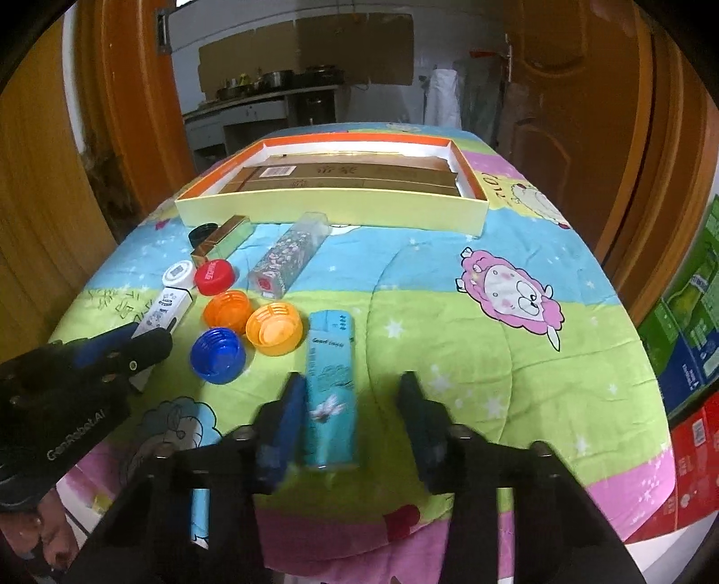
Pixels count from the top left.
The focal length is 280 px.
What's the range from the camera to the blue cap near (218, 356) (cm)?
Around 13.6 cm.
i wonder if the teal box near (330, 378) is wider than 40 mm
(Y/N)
N.
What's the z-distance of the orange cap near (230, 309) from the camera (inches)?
Around 6.1 in.
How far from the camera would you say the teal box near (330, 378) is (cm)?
Around 12.2 cm.
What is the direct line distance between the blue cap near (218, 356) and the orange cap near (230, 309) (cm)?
Around 3.1 cm.
